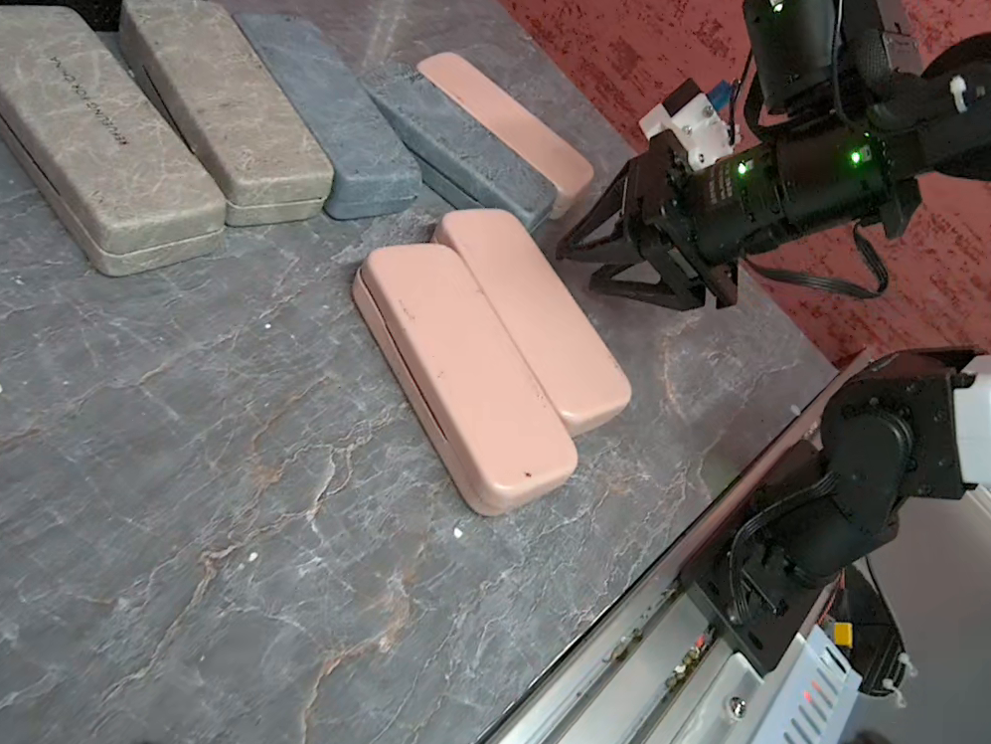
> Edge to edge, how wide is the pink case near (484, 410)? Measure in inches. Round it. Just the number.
3
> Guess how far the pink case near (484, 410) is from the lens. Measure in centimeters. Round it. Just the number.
36
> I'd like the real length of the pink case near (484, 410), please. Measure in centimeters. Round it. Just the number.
16
